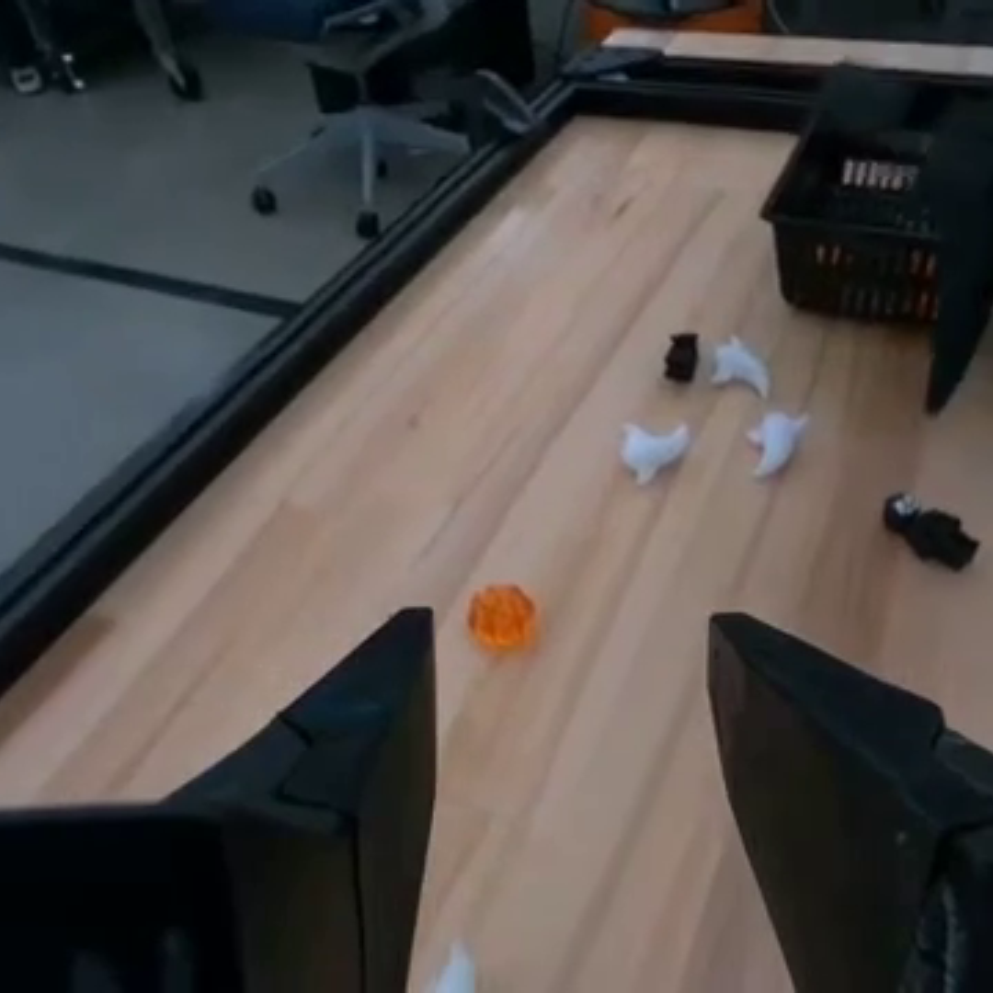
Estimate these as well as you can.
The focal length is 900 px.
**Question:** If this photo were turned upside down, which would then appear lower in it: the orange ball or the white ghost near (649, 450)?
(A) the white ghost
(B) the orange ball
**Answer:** (A) the white ghost

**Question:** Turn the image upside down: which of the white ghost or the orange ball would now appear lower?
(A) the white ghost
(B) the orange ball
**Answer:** (A) the white ghost

